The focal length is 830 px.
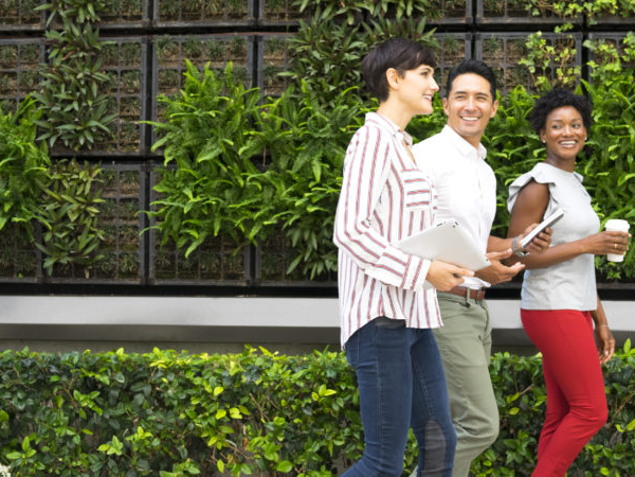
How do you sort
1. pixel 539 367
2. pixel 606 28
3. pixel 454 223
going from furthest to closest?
pixel 606 28
pixel 539 367
pixel 454 223

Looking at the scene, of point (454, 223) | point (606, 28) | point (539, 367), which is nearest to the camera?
point (454, 223)

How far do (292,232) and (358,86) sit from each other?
1.00 m

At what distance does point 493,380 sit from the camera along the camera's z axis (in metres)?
4.17

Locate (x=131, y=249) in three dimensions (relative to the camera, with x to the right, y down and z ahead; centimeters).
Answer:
(-119, 7, 572)

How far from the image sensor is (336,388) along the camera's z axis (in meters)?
4.30

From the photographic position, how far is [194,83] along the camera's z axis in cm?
535

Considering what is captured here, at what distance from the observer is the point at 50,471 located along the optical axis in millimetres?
4683

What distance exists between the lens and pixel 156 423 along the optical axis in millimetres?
4520

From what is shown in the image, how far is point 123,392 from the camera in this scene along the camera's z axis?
461cm

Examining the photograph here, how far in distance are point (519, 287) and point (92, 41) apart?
10.5ft

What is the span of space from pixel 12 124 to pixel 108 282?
3.88 feet

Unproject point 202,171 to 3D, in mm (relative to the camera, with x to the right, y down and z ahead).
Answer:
(-699, -420, 5390)

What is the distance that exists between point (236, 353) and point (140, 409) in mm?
756

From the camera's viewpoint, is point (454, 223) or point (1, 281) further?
point (1, 281)

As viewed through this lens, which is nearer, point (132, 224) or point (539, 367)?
point (539, 367)

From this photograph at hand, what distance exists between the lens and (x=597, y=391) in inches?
137

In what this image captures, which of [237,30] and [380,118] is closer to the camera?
[380,118]

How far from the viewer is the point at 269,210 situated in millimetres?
5251

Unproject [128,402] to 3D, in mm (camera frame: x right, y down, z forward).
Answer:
(-974, 861, 4595)

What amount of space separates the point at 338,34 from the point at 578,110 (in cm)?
207

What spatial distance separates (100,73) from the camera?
5707mm

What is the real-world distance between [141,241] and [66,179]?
619mm
